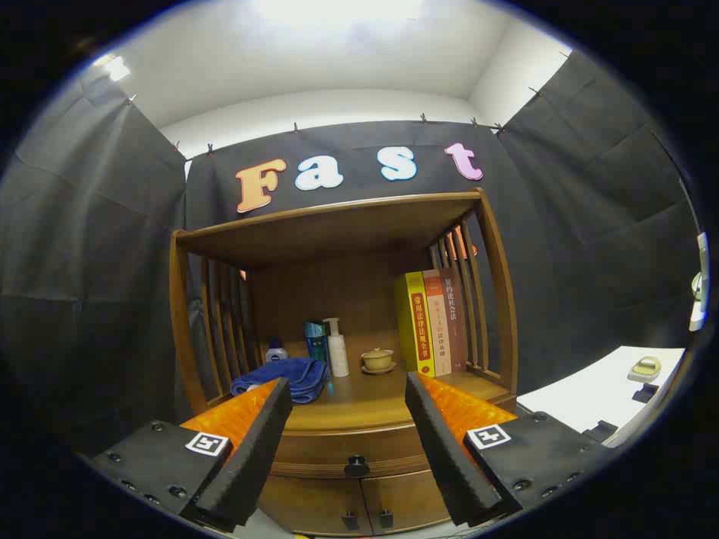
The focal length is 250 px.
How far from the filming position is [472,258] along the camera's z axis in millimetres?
493

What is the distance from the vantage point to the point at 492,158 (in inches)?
46.76

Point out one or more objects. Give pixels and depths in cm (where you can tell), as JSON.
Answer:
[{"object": "dark round knob", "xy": [356, 466]}, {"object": "white table", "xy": [598, 394]}, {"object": "saucer", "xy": [378, 372], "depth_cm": 59.0}, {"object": "wooden cabinet", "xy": [339, 421], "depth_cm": 33.5}, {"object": "small blue-capped bottle", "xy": [276, 350], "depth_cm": 61.7}, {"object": "white pump bottle", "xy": [337, 348], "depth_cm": 62.0}]

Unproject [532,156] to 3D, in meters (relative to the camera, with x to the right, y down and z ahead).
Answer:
(1.049, -0.785, 1.074)

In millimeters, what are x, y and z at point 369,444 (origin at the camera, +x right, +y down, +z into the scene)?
(20, 305, 292)

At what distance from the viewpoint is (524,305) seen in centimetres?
98.7

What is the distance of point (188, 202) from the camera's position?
1069 mm

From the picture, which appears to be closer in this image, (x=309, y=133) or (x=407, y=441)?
(x=407, y=441)

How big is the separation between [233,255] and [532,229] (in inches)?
52.91

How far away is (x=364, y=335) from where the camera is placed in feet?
2.283

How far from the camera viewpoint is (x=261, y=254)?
1.891 ft

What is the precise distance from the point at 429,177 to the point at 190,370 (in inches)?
50.28

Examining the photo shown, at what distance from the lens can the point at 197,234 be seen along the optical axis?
1.271 feet

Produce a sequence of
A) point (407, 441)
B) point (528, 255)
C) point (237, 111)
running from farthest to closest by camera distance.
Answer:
point (237, 111), point (528, 255), point (407, 441)

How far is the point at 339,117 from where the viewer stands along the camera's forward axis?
134.0 cm

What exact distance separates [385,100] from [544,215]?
1.393m

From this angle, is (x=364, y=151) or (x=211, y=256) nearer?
(x=211, y=256)

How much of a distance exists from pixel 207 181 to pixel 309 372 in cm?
124.6
